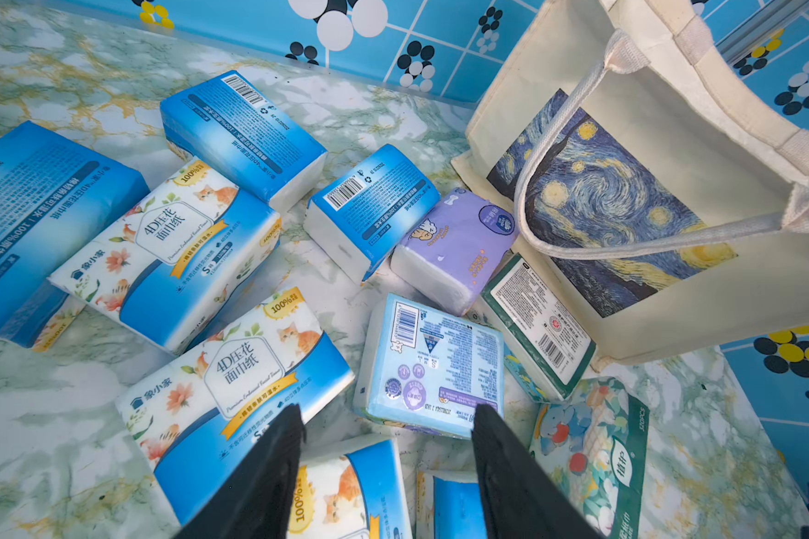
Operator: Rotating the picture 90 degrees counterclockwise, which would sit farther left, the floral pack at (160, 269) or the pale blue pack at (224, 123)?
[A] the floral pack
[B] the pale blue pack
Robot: B
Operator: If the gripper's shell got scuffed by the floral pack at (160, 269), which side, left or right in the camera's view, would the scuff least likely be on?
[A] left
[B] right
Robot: B
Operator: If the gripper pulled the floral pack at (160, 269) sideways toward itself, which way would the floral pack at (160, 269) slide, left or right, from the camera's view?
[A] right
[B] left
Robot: A
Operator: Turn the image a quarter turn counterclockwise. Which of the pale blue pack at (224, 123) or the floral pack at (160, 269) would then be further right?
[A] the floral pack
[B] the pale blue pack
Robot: A
